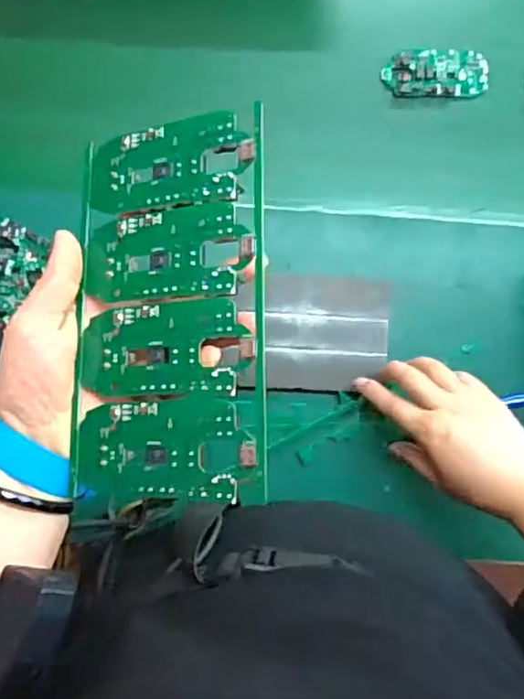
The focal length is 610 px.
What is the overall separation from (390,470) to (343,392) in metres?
0.079

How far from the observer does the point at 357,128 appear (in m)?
0.558

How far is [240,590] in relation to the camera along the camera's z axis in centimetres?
31.8

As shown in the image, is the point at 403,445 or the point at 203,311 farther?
the point at 403,445

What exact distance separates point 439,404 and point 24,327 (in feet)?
0.964

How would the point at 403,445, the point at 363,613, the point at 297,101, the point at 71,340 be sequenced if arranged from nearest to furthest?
the point at 363,613 → the point at 71,340 → the point at 403,445 → the point at 297,101

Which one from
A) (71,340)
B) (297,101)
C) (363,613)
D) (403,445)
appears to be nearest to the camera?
(363,613)

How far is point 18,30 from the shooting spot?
564mm

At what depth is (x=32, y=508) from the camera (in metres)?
0.308

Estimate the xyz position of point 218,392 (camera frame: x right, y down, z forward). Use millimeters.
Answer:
(-20, 20, 286)

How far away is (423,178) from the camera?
556 mm

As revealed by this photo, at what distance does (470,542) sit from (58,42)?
608 millimetres

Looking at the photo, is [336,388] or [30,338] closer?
[30,338]

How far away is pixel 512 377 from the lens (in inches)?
21.93

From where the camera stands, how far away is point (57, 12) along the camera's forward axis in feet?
1.863

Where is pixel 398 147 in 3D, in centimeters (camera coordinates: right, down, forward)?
(12.5, -18.5, 55.4)

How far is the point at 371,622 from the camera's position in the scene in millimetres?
275

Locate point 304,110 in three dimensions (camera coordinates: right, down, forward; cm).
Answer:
(4.0, -22.4, 56.5)

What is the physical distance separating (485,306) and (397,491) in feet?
0.602

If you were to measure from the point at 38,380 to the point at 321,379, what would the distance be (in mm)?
285

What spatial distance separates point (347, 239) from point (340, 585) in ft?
1.057

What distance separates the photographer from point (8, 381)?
30.7 cm
